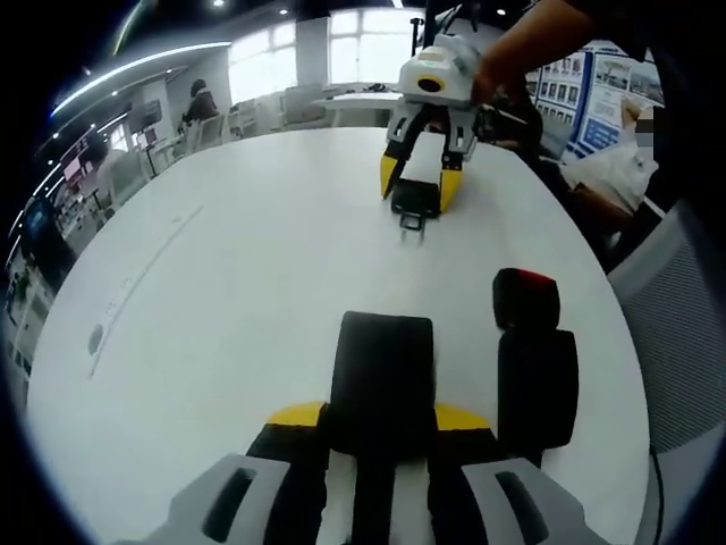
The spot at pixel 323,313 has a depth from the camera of 16.7 cm.
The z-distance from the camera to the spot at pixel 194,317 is 16.0 cm.
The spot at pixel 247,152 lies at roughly 46.2 cm from the camera.
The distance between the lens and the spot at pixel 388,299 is 17.6 cm.
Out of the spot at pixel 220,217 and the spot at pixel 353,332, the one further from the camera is the spot at pixel 220,217.
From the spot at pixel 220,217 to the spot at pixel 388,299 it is 24.9 cm.
